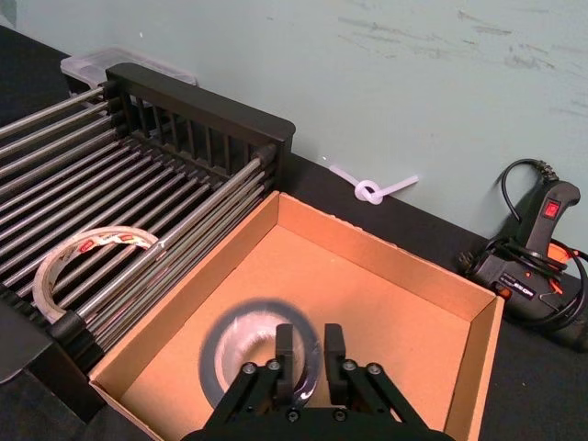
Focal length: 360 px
Q1. How far back from the lens is point column 459, row 238? Use metres.
A1. 0.356 m

Q2. Point column 133, row 218 or point column 149, row 49: which one is farther away from the camera?
A2. Point column 149, row 49

Q3. Depth of point column 138, row 318 from the viewer? Use metres.
A3. 0.227 m

